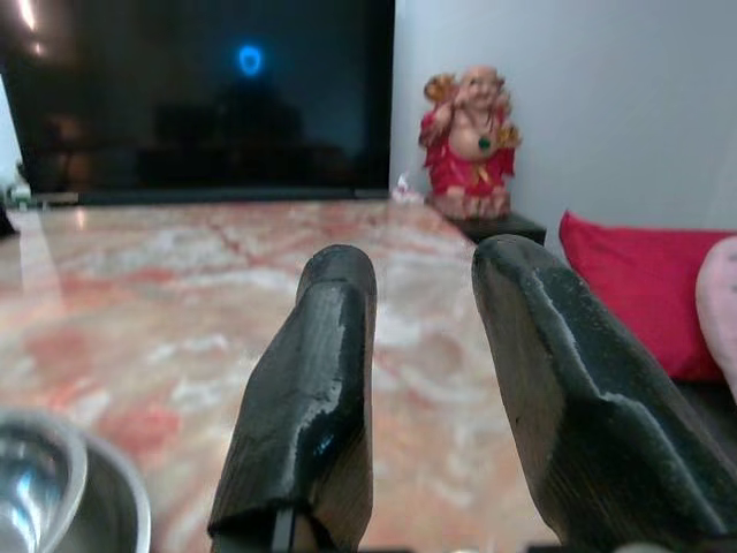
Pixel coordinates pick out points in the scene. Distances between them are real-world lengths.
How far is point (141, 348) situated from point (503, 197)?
1330 mm

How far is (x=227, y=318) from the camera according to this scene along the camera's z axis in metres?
0.435

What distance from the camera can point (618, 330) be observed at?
64 mm

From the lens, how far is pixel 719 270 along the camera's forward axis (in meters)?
0.798

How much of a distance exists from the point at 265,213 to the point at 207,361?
1.635 ft

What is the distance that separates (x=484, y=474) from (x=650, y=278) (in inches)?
30.58

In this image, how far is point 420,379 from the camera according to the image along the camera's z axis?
0.342 m

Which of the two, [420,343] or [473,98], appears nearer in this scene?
[420,343]

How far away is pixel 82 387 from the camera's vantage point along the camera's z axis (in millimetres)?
335

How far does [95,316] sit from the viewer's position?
1.454 ft

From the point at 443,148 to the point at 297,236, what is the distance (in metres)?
0.903

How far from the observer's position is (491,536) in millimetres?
222

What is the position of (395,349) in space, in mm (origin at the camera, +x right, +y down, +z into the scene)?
(22, 62, 381)

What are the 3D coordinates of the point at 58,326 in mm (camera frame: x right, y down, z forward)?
(-284, 48, 423)

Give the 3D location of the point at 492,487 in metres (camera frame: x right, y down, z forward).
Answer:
(0.067, 0.115, 0.248)

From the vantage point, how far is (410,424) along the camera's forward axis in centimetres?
29.6

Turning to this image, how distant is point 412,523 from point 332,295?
0.199 metres

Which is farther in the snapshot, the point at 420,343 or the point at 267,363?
the point at 420,343

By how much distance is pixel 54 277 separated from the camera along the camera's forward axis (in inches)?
21.28

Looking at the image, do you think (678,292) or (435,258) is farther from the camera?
(678,292)

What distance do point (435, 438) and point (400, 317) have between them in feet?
0.531

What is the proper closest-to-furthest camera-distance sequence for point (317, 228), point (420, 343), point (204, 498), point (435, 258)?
point (204, 498)
point (420, 343)
point (435, 258)
point (317, 228)

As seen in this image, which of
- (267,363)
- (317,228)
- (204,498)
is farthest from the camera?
(317,228)
